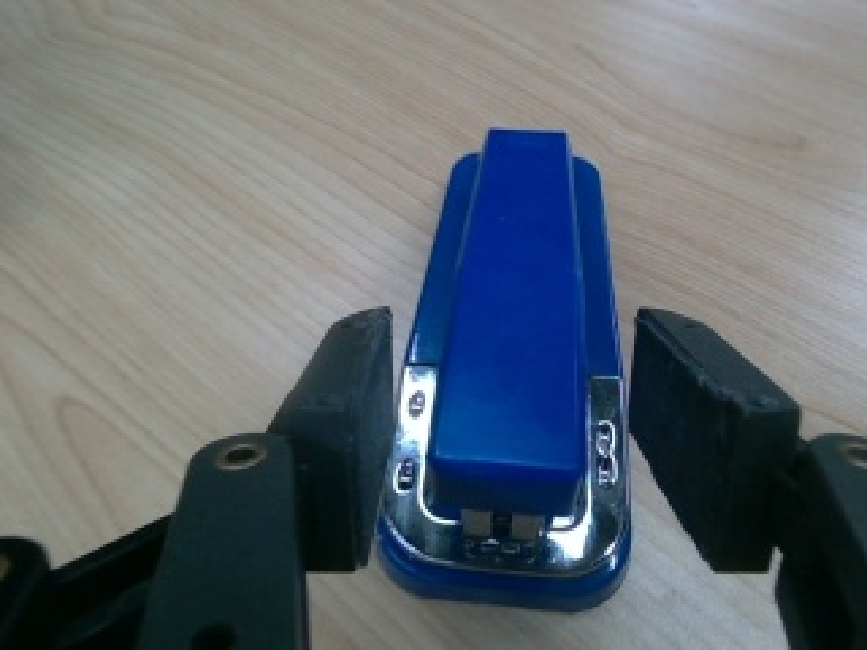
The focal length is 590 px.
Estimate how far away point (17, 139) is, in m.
0.224
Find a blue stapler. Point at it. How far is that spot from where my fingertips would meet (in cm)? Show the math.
Where the fingertips would meet: pixel (513, 369), depth: about 11.2 cm
Blue stapler: pixel (505, 532), depth: about 11.8 cm
Ahead = object depth - fingertip depth = 11.8 - 11.2 = 0.6 cm
Right of the fingertips: about -0.1 cm
Down from the fingertips: about 3.3 cm
Total distance = sqrt(ahead^2 + right^2 + down^2) = sqrt(0.6^2 + (-0.1)^2 + 3.3^2) = 3.4 cm
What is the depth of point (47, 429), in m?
0.156
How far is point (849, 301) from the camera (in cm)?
16.9
